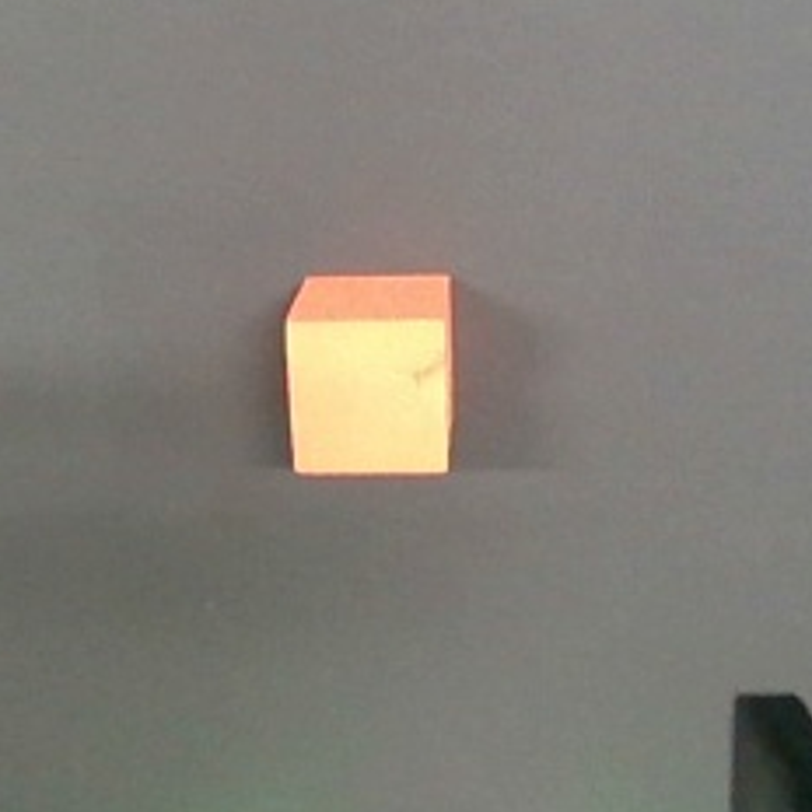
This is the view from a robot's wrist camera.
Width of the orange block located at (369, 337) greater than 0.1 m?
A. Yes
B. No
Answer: B
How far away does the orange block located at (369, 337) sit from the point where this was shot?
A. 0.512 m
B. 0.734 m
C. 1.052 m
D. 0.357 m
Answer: A
